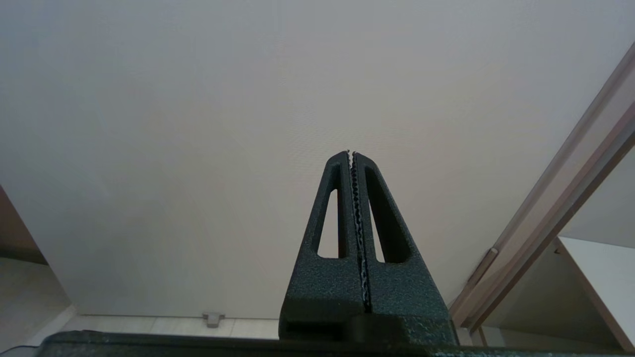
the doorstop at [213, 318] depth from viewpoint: 797 mm.
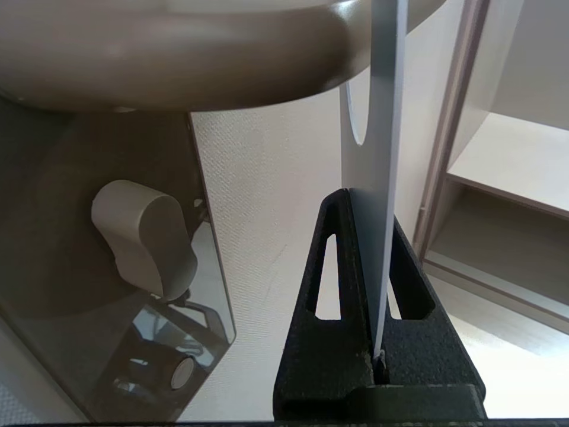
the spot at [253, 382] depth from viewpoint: 323 mm.
